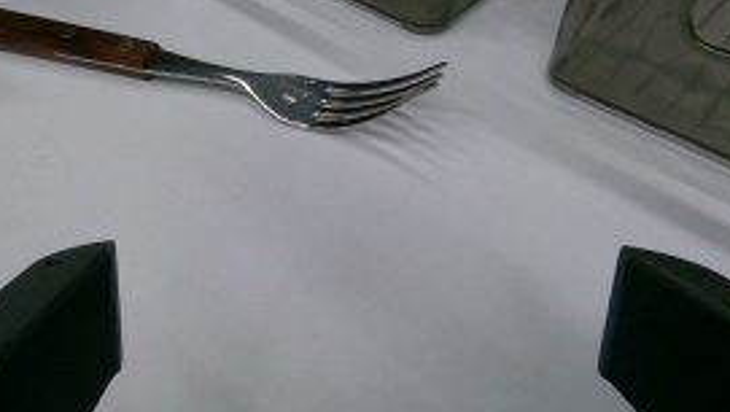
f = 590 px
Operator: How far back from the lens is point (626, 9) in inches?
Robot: 6.8 in.
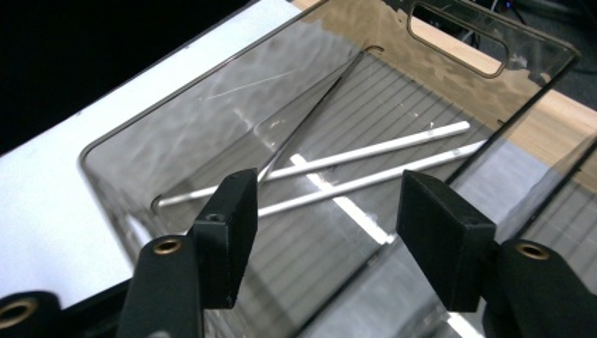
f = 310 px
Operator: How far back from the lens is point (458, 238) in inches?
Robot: 2.8 in.
